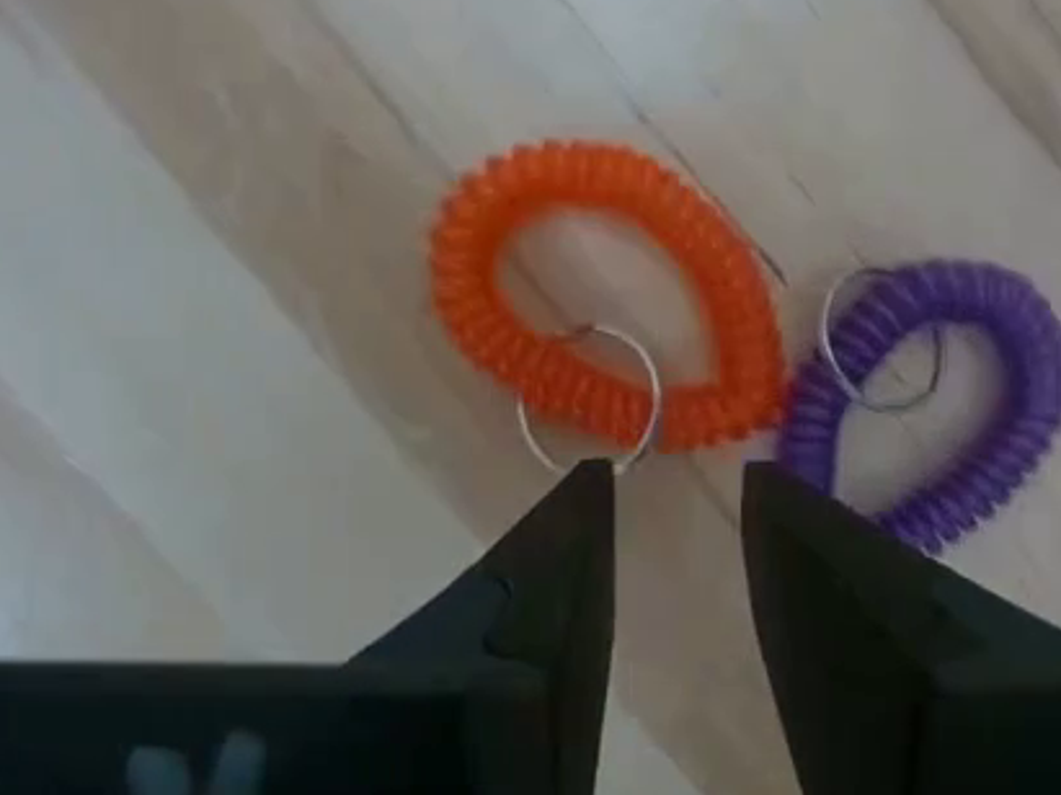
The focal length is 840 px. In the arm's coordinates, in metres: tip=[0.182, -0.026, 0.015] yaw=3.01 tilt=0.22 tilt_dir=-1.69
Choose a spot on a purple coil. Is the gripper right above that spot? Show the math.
Purple coil: pixel (943, 290)
Spot straight below the gripper: (666, 441)
Error right in the image ≈ 0.044 m
Error up in the image ≈ 0.024 m
Image right, in the arm's axes = (cos(yaw), sin(yaw)) = (cos(3.01), sin(3.01)) = (-0.991, 0.131)
Image up, in the arm's axes = (-sin(yaw), cos(yaw)) = (-0.131, -0.991)
Move = error right × image right + error up × image up = 0.044 × (-0.991, 0.131) + 0.024 × (-0.131, -0.991) = (-0.047, -0.018) m
Goal = tip + move = (0.182, -0.026) + (-0.047, -0.018) = (0.135, -0.044) m
Distance to move = √((-0.047)² + (-0.018)²) = 0.050 m
Lined up (within 0.02 m)? 0.050 ≥ 0.02, so no
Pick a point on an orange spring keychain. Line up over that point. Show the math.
Orange spring keychain: pixel (558, 174)
Spot straight below the gripper: (666, 441)
Error right in the image ≈ -0.017 m
Error up in the image ≈ 0.042 m
Image right, in the arm's axes = (cos(yaw), sin(yaw)) = (cos(3.01), sin(3.01)) = (-0.991, 0.131)
Image up, in the arm's axes = (-sin(yaw), cos(yaw)) = (-0.131, -0.991)
Move = error right × image right + error up × image up = -0.017 × (-0.991, 0.131) + 0.042 × (-0.131, -0.991) = (0.011, -0.044) m
Goal = tip + move = (0.182, -0.026) + (0.011, -0.044) = (0.193, -0.070) m
Distance to move = √(0.011² + (-0.044)²) = 0.045 m
Lined up before moving (within 0.02 m)? 0.045 ≥ 0.02, so no
